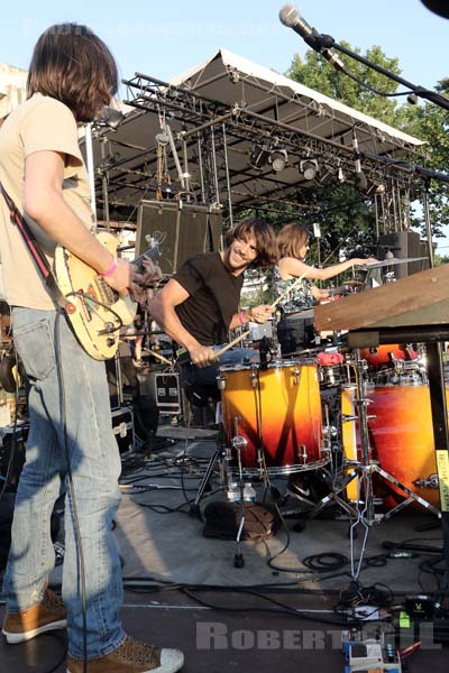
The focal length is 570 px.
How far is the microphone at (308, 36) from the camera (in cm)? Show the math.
Opposite edges: (281, 8), (344, 67)
Real span parallel to the image plane ~ 35.4 cm
Span in the image = sqrt((344 - 281)**2 + (67 - 8)**2) = 86 px
Depth = focal length * real span / span in the image = 570 * 35.4 / 86 = 234.6 cm
